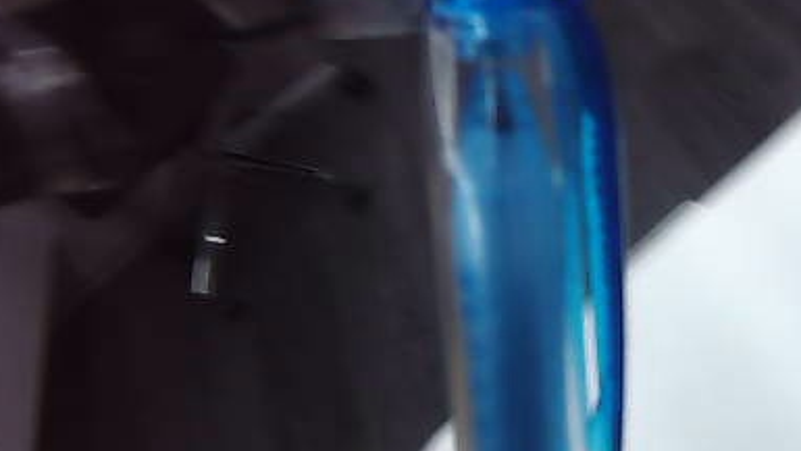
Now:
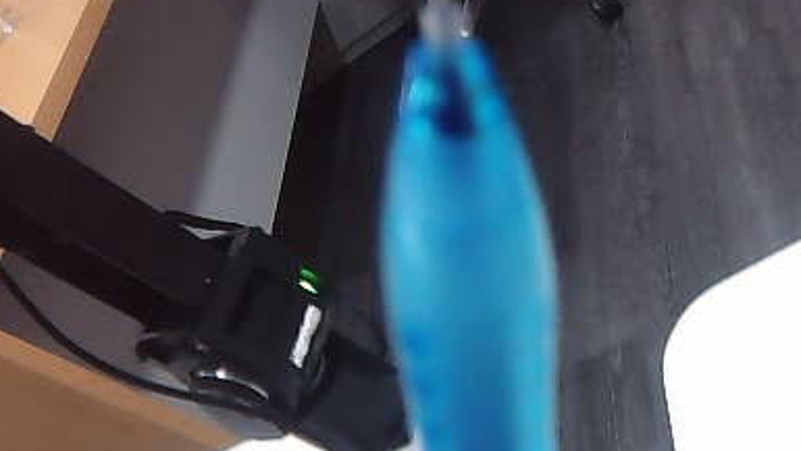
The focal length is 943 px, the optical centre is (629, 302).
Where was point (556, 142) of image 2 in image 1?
[323, 330]
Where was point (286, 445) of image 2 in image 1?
out of view
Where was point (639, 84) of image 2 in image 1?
[395, 261]
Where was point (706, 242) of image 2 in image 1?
hidden
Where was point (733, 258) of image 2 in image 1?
hidden
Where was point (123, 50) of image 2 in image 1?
out of view
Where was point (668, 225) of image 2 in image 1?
[445, 387]
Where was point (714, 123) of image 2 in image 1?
hidden
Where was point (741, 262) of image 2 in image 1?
hidden
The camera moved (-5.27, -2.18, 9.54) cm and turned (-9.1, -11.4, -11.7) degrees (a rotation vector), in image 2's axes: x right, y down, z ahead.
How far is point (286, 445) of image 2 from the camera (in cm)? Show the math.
Same point in image 1: out of view, so can't triangulate
Depth by eye ≈ 63.7 cm
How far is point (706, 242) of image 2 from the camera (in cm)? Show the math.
Same point in image 1: hidden, so can't triangulate
Depth by eye ≈ 153.6 cm
